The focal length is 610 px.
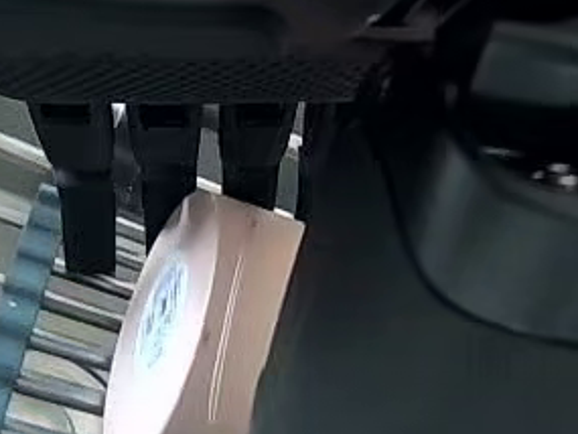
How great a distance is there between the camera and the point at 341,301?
6.6 centimetres

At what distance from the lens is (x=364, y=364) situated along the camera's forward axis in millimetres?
65

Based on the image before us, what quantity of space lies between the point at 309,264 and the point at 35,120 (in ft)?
0.27

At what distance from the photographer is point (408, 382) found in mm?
63

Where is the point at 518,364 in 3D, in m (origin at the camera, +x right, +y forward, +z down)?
(0.021, 0.060, 0.014)

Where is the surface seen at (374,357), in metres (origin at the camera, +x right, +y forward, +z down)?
(0.009, 0.064, 0.015)

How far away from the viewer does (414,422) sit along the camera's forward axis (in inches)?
2.56

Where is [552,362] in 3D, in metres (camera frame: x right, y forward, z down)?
(0.024, 0.059, 0.013)

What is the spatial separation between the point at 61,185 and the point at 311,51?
10.1 centimetres

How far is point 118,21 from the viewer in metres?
0.06

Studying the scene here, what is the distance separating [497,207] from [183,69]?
0.04 meters

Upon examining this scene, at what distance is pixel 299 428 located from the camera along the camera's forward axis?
0.07m

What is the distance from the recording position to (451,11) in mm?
59

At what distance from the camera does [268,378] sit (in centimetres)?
7.9

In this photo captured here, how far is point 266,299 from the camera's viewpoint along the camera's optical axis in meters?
0.11

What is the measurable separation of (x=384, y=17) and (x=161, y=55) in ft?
0.08

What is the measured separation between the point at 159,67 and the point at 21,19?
0.079 ft

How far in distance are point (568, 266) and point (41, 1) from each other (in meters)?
0.05
